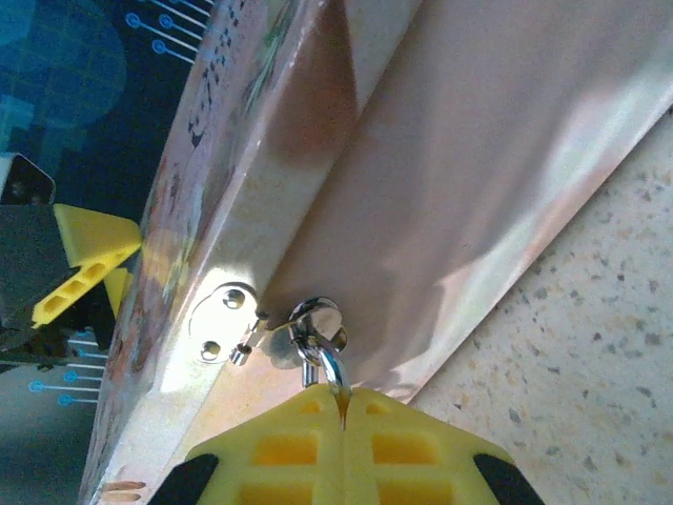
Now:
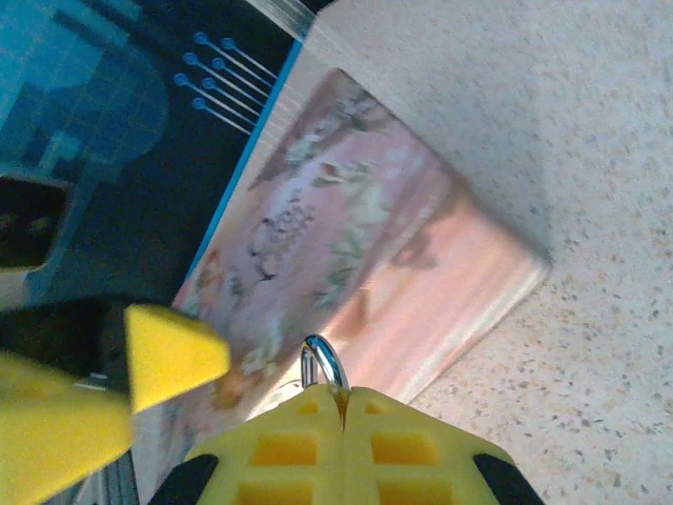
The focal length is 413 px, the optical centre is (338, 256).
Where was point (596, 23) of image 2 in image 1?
out of view
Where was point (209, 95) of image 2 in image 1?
[170, 35]
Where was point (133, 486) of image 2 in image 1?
hidden
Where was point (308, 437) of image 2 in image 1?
on the gripper
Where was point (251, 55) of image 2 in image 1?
out of view
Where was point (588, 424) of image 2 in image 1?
[655, 341]
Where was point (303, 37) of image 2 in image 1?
out of view
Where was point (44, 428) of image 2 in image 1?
out of view
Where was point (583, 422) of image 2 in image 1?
[644, 339]
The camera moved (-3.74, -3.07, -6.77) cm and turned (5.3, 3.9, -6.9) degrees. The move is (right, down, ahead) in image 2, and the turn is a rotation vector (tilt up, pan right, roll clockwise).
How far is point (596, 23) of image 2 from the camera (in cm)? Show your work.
In image 1: out of view, so can't triangulate
Depth ≈ 22.9 cm
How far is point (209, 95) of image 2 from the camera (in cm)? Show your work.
In image 1: (170, 35)
Lens distortion: small
Without the rotation = (170, 35) rotated by (-5.3, -3.9, 6.9) degrees = (170, 57)
Disparity in x = 170 - 209 = -39 px
Pixels from centre = 170 - 338 = -168 px
Depth = (focal length × move right - pixels from centre × move ahead) / disparity = (413 × (-3.74) - (-168) × (-6.77)) / (-39) = (-1544.62 - 1137.36) / (-39) = -2681.98 / (-39) = 68.8 cm
